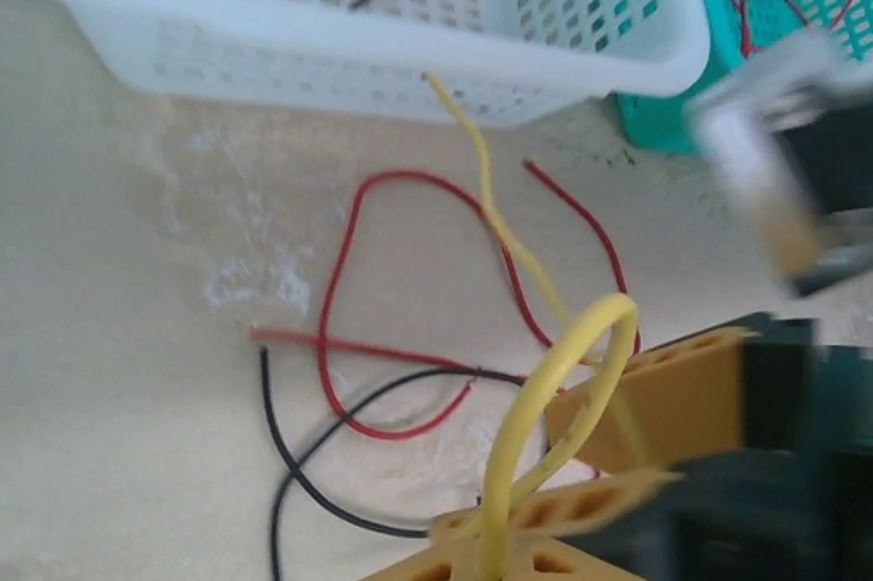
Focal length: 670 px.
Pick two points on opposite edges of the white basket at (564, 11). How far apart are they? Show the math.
Actual size ≈ 24.0 cm
Edges: (79, 23), (706, 23)
Size in pixels = 706 − 79 = 627 px
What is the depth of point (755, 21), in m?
0.486
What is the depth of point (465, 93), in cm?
28.5
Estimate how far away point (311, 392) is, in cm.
27.3
